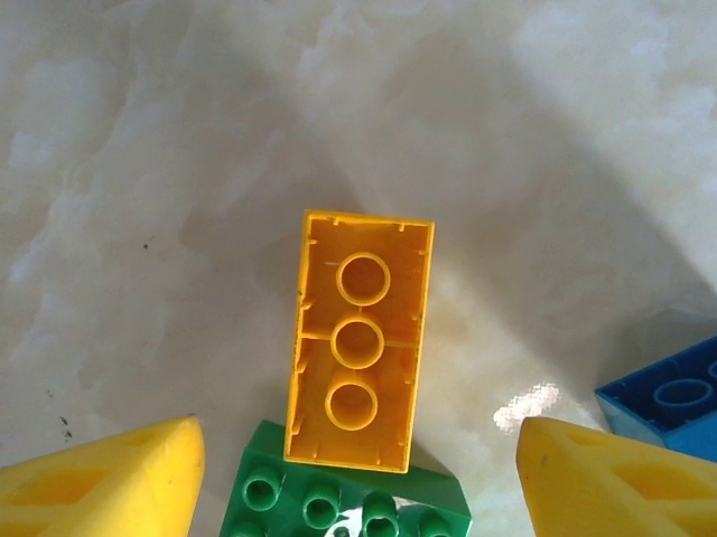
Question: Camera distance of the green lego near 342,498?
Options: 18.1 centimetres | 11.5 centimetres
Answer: 11.5 centimetres

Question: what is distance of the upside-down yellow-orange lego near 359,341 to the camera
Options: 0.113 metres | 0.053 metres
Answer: 0.113 metres

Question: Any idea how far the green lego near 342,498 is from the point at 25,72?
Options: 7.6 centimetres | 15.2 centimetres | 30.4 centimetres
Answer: 15.2 centimetres

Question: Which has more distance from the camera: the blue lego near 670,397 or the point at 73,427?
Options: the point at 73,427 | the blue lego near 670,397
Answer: the point at 73,427

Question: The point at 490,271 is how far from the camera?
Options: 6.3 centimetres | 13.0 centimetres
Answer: 13.0 centimetres

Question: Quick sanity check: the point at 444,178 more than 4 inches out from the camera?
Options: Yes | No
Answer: Yes

